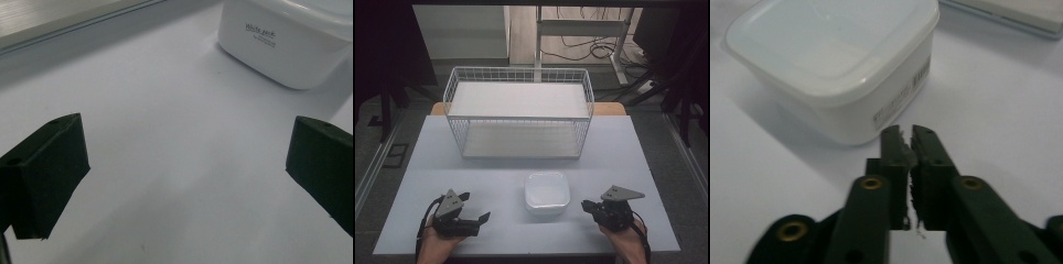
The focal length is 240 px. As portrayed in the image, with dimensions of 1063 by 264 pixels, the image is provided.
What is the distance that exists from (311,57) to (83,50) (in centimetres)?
19.1

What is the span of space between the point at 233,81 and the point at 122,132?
10.7cm

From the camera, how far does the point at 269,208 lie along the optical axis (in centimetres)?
14.1

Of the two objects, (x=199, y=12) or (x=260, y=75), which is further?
(x=199, y=12)

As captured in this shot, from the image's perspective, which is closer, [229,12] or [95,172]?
[95,172]

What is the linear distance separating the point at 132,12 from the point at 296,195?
0.800ft

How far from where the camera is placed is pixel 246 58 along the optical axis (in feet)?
0.72

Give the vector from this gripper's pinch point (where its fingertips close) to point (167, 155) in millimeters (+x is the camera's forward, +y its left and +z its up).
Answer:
(45, 14, -13)

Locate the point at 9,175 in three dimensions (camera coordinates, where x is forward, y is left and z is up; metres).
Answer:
(0.063, 0.045, -0.012)

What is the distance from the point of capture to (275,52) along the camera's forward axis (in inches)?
7.66

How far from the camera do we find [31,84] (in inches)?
7.25

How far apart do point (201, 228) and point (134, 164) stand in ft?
0.18

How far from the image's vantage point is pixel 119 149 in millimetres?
156

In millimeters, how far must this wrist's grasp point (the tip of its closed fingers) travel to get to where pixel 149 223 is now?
55

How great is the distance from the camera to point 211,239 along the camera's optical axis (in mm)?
127

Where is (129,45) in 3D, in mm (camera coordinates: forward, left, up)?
(228, 45, 83)

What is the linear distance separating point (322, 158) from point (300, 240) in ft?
0.23

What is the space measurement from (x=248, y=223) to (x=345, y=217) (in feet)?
0.22

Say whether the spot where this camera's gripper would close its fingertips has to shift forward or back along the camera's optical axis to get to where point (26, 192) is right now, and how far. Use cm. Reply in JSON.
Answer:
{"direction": "back", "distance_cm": 4.7}

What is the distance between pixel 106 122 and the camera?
0.17 m

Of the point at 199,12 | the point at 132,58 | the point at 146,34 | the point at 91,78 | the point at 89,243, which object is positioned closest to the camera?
the point at 89,243

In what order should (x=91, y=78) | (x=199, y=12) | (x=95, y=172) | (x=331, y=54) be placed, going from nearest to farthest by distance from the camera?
(x=95, y=172) < (x=331, y=54) < (x=91, y=78) < (x=199, y=12)

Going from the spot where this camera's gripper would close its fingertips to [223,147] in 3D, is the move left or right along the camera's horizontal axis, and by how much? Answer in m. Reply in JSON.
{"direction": "right", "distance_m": 0.025}

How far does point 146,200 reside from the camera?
137 mm

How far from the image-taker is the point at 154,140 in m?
0.16

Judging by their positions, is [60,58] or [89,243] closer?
[89,243]

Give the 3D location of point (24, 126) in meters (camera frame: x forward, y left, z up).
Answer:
(0.160, 0.103, 0.004)
